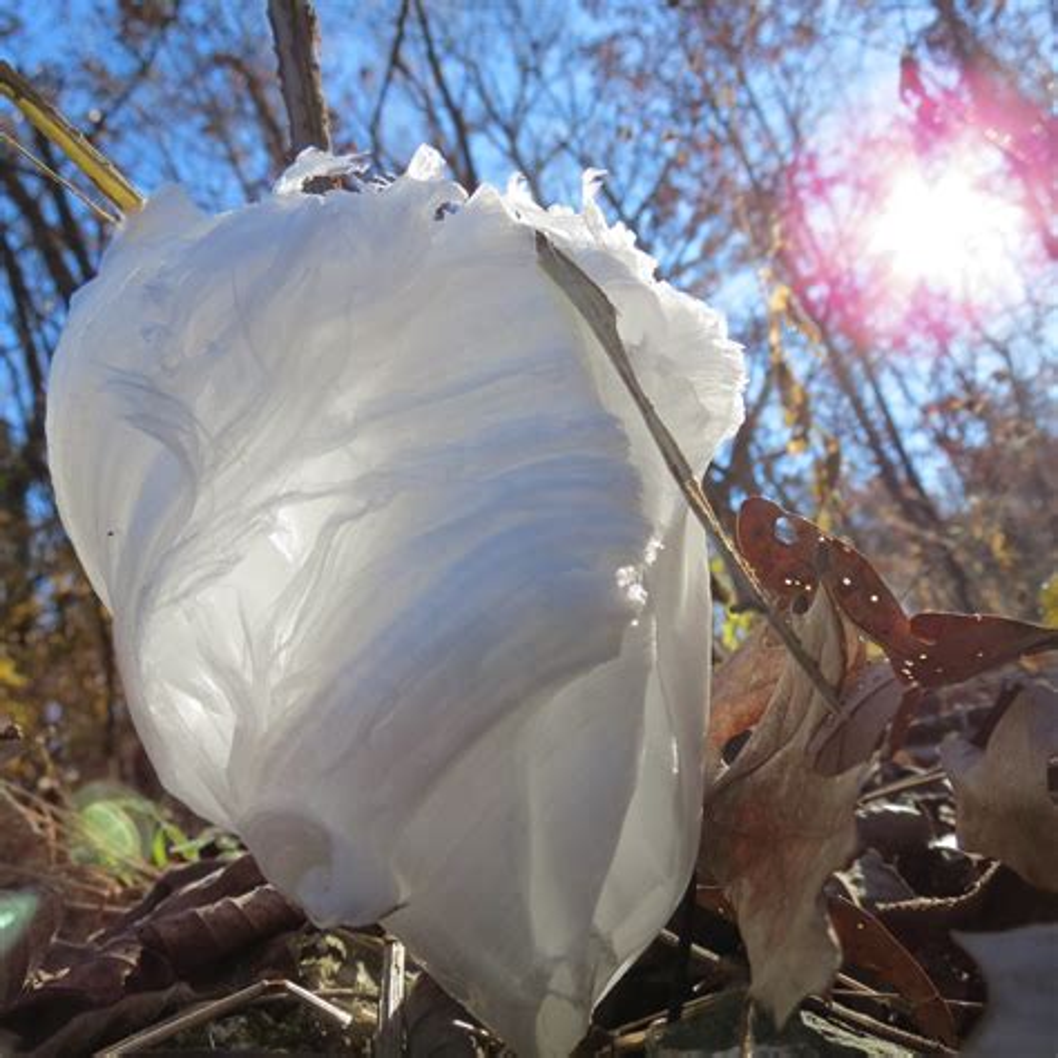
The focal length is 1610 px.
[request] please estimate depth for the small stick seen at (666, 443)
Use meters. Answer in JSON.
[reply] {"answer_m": 0.226}
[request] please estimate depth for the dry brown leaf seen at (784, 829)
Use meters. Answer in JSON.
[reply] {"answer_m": 0.236}
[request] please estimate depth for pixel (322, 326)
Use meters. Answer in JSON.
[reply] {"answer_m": 0.232}
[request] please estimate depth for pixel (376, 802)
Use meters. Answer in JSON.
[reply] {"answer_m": 0.213}
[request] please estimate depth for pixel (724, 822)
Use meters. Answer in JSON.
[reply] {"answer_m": 0.248}
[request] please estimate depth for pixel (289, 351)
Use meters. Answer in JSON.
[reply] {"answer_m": 0.231}
